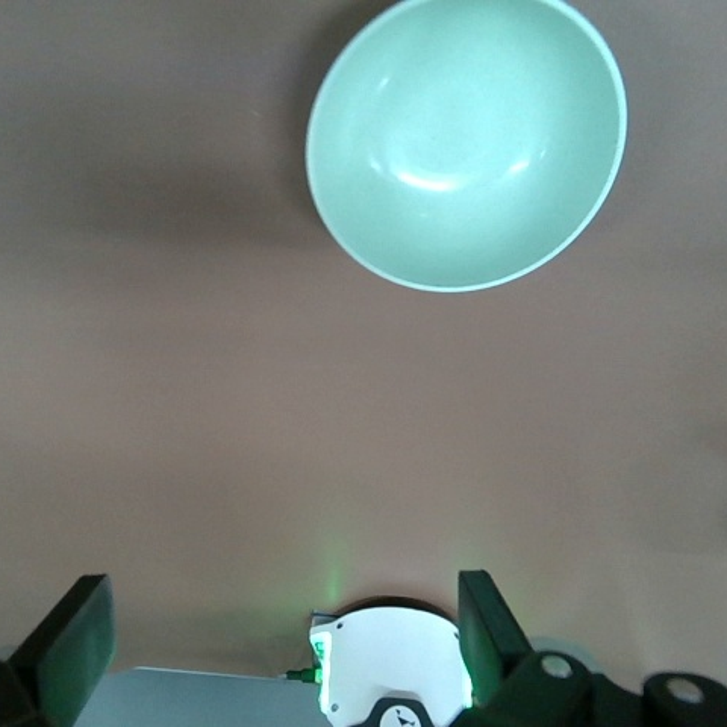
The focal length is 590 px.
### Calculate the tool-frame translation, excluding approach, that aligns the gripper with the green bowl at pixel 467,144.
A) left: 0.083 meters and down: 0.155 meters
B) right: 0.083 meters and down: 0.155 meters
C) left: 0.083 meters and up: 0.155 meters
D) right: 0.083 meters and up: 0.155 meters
D

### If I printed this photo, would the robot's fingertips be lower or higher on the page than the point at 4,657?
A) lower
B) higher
B

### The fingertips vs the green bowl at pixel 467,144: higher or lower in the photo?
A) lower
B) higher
A

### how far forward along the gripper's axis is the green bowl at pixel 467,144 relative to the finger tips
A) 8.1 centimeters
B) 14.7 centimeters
B

